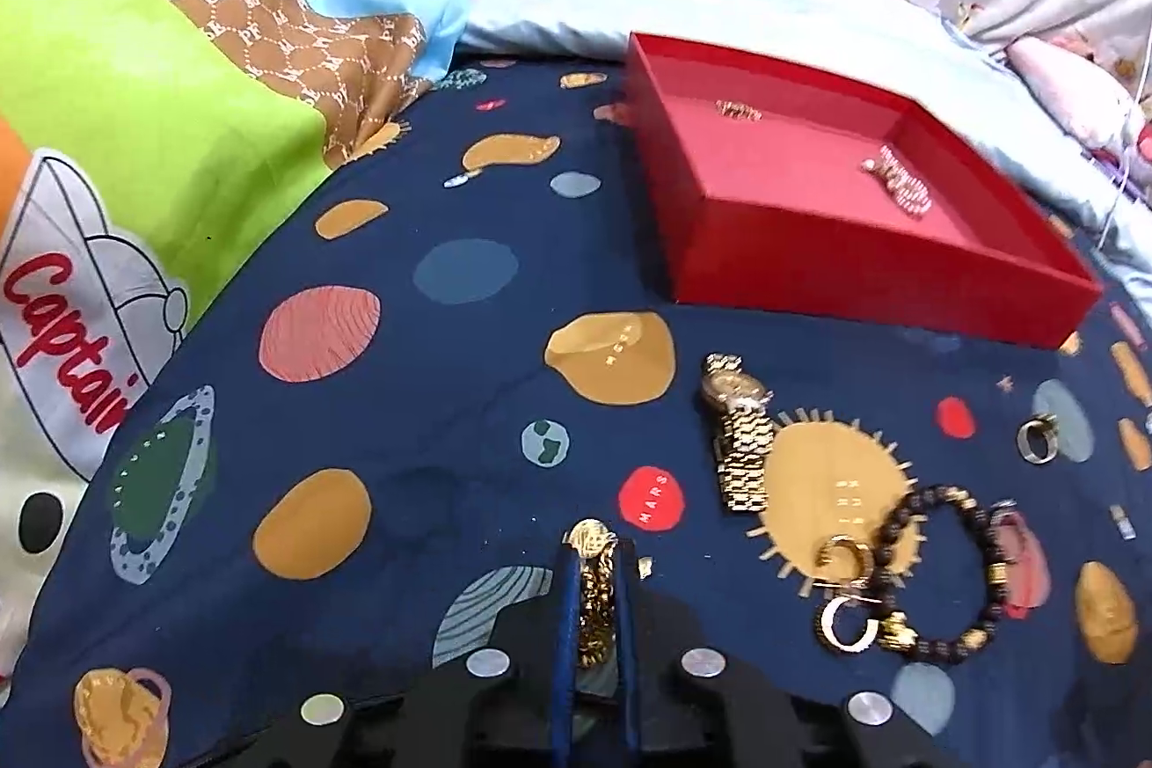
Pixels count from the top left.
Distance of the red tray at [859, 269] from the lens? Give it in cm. About 18.4 cm.
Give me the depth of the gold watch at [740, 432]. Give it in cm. About 15.8 cm.
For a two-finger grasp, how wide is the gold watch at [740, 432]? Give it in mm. About 20 mm.
